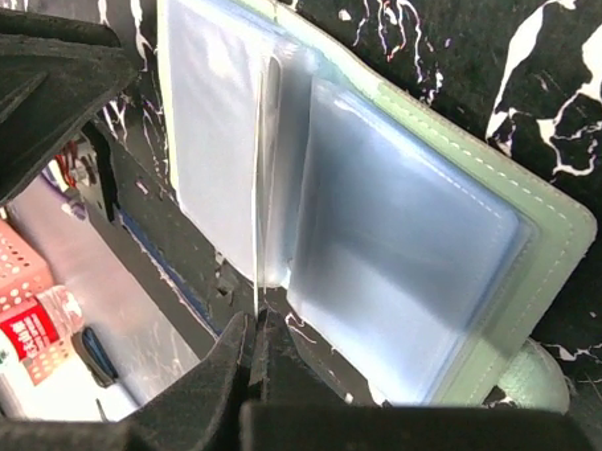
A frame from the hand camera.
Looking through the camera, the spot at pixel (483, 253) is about 13 centimetres away.
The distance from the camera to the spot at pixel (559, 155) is 12 centimetres.
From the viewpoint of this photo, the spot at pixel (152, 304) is 41 centimetres away.
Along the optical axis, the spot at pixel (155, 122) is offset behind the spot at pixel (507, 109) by 14 centimetres.
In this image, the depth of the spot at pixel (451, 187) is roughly 13 centimetres.
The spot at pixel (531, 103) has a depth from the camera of 12 centimetres.
